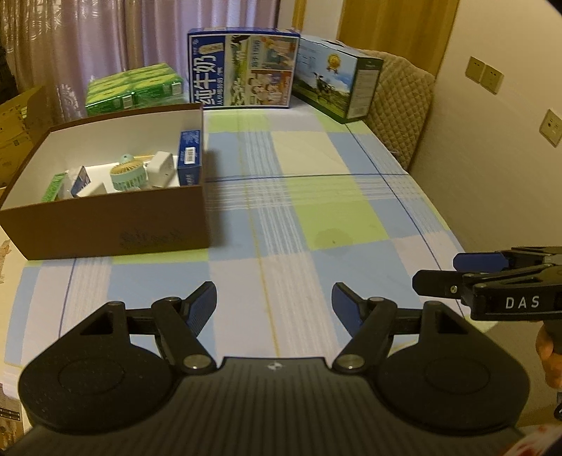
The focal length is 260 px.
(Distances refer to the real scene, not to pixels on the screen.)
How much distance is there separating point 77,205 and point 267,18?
5.024ft

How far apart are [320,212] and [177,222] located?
240 millimetres

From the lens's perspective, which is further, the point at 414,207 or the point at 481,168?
the point at 481,168

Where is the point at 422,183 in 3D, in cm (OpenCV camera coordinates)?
(68.1, -17.5, 106.6)

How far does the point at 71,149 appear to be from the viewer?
16.26 inches

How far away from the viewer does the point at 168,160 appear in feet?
1.414

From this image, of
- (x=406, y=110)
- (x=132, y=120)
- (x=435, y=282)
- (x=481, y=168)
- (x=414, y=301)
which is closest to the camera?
(x=435, y=282)

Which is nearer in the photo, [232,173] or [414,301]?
[414,301]

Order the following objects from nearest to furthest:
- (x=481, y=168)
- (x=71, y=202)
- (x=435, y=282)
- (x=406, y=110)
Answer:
(x=435, y=282), (x=71, y=202), (x=481, y=168), (x=406, y=110)

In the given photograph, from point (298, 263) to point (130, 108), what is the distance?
0.552 meters

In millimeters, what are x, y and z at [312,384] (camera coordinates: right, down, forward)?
(9, 38, 52)

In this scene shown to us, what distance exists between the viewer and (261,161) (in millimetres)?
524

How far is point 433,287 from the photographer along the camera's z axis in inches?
6.23

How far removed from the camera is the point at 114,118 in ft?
1.328

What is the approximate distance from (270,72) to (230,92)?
12.1cm

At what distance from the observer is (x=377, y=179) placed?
20.85 inches

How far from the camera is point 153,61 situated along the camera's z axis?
4.061ft

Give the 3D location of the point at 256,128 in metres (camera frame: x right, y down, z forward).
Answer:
(-0.046, -0.231, 0.615)

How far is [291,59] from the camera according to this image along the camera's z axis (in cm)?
58.8

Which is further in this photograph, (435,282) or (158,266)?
(158,266)

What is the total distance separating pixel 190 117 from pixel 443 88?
3.291 feet

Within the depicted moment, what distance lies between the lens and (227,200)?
440 mm

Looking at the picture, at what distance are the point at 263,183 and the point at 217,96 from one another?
0.337 metres
